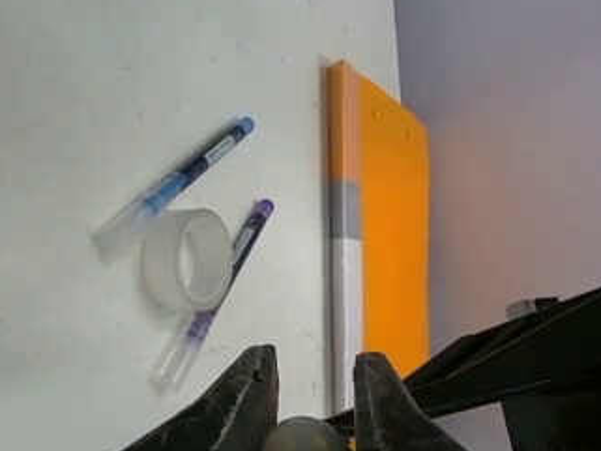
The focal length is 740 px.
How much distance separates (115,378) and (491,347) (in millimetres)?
187

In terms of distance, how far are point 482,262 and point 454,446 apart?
675 mm

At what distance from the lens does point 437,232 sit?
0.76m

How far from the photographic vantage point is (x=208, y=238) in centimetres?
37.8

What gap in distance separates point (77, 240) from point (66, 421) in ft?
0.24

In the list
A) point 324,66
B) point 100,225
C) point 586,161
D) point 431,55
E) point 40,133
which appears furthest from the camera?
point 431,55

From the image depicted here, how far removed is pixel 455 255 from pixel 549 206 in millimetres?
106

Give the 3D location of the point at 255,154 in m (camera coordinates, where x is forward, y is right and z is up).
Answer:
(0.448, -0.026, 0.042)

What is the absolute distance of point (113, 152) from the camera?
334mm

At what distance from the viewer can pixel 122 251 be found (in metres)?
0.33

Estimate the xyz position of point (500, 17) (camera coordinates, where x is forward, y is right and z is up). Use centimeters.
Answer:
(71.8, 19.5, 20.1)

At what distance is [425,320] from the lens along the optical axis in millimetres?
724

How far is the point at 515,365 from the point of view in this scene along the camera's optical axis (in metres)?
0.18

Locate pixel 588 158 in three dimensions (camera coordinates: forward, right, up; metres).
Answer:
(0.694, 0.276, 0.064)

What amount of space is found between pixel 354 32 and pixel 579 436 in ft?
1.52

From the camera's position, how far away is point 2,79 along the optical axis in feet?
0.93

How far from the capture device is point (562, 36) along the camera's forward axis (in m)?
0.69

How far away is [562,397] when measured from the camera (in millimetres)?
190

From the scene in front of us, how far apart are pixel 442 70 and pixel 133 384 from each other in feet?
1.71

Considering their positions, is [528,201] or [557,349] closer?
[557,349]

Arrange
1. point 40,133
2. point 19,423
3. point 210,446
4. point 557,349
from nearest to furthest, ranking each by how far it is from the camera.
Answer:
point 210,446 → point 557,349 → point 19,423 → point 40,133

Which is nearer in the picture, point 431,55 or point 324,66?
point 324,66

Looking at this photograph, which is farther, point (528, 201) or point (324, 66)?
point (528, 201)
